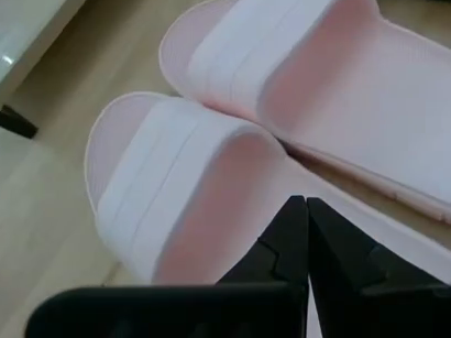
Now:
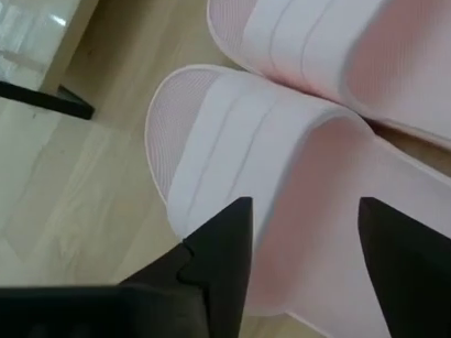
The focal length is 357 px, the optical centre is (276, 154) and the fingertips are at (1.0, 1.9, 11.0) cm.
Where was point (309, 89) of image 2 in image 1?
[234, 113]
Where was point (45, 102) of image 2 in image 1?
out of view
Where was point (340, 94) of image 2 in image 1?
[259, 117]
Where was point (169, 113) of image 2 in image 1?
[111, 133]
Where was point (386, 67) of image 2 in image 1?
[300, 102]
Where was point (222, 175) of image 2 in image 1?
[150, 182]
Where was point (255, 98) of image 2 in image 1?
[188, 116]
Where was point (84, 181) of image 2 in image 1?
[12, 198]
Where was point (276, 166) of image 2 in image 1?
[196, 169]
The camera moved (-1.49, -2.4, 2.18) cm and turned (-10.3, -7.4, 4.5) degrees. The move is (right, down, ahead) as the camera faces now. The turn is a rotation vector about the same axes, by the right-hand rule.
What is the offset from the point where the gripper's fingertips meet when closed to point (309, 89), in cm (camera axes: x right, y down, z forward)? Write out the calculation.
Match in image 1: (234, 113)
Lens distortion: small
Corrected for the turn = (234, 113) rotated by (10.3, 7.4, -4.5) degrees = (274, 48)
Shift in y = 48 - 89 = -41 px
Pixels from centre = 48 - 154 = -106 px
Depth = (focal length * move down - pixels from centre * move ahead) / shift = (357 * (-2.4) - (-106) * 2.18) / (-41) = (-856.8 - (-231.08)) / (-41) = -625.72 / (-41) = 15.3 cm
Right of the camera = (x - centre x) * depth / focal length = (309 - 276) * 15.3 / 357 = 1.4 cm
Down from the camera = (y - centre y) * depth / focal length = (89 - 154) * 15.3 / 357 = -2.8 cm
From the fingertips = (right, down, depth) - fingertips = (1.4, -2.8, 15.3) - (1.0, 1.9, 11.0) = (0.4, -4.7, 4.3) cm
Between the fingers? no
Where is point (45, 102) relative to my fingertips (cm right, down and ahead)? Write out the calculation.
Match in image 1: out of view, so can't triangulate
Depth by eye: about 26.8 cm
Right of the camera: about -17.5 cm
Down from the camera: about -3.9 cm
From the fingertips = (right, down, depth) - fingertips = (-17.5, -3.9, 26.8) - (1.0, 1.9, 11.0) = (-18.5, -5.8, 15.8) cm
Between the fingers? no
